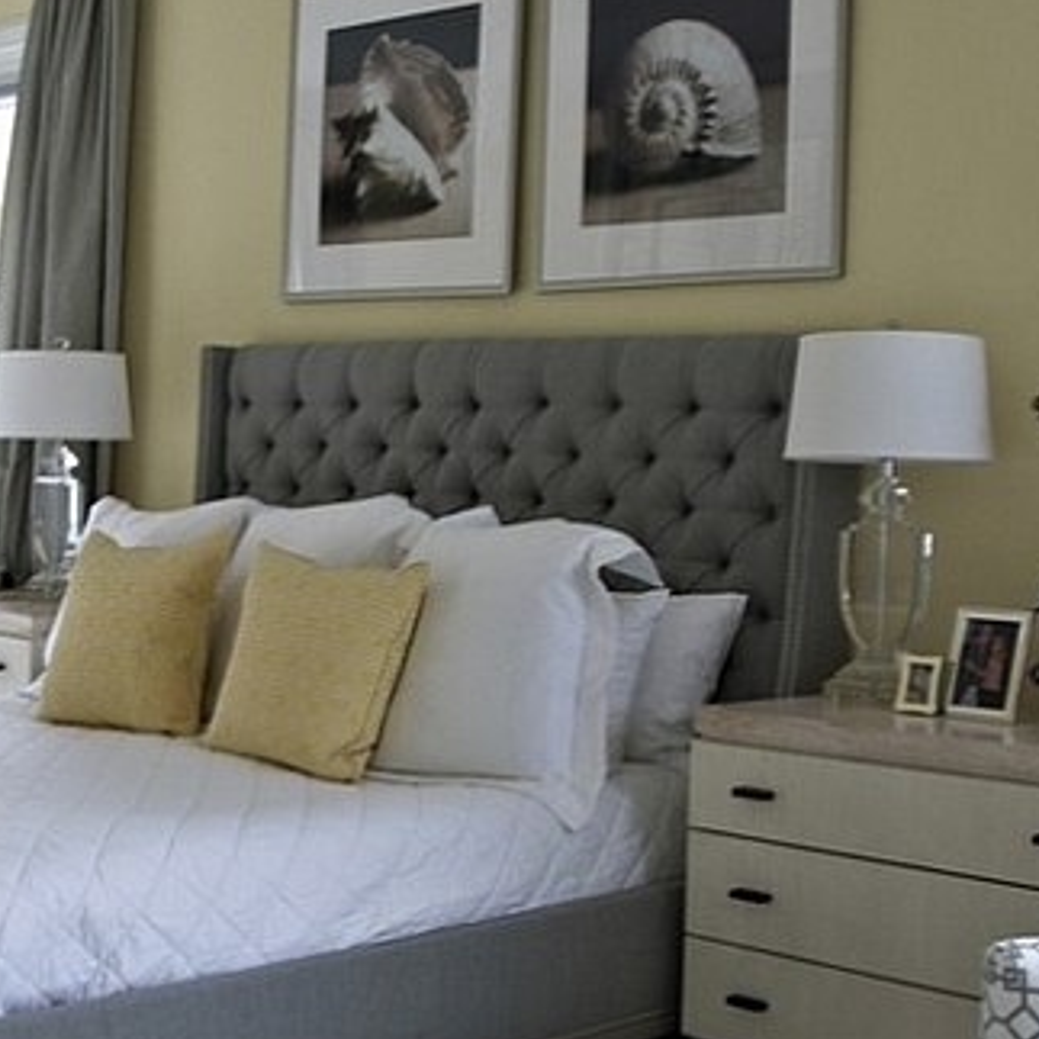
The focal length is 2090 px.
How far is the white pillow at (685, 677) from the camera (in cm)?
384.6
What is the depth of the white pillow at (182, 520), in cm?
450.8
